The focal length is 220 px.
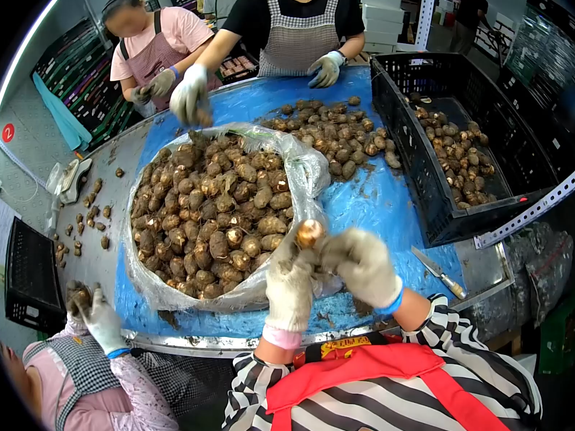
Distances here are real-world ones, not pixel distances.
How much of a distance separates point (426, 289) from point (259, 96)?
0.95m

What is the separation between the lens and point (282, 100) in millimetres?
843

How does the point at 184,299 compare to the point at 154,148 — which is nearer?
the point at 184,299

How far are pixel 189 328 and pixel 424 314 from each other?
0.57 metres

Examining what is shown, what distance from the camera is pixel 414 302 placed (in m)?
0.27

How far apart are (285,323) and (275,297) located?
0.04m

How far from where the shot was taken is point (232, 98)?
0.90 metres

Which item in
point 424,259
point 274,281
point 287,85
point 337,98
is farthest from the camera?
point 287,85

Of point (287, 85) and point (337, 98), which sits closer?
point (337, 98)

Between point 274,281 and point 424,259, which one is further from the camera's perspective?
point 424,259

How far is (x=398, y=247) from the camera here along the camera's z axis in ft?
1.68

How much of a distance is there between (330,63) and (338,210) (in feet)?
1.58

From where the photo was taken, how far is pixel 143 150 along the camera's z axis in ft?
2.99

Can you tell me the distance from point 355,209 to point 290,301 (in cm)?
37.6

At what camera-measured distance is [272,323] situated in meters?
0.28

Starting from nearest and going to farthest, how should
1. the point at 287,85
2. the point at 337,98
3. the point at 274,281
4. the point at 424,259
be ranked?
the point at 274,281, the point at 424,259, the point at 337,98, the point at 287,85

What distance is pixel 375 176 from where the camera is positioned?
61.2 centimetres

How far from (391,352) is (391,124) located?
656 mm

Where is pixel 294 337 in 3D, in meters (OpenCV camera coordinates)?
(0.007, 0.179, 0.290)

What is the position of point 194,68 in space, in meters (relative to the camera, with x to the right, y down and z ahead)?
(-0.241, -0.363, 0.425)

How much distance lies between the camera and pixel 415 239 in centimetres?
51.8

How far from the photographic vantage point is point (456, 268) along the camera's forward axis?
1.514 ft

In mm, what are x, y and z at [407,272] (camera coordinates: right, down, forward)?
(299, 143, 487)
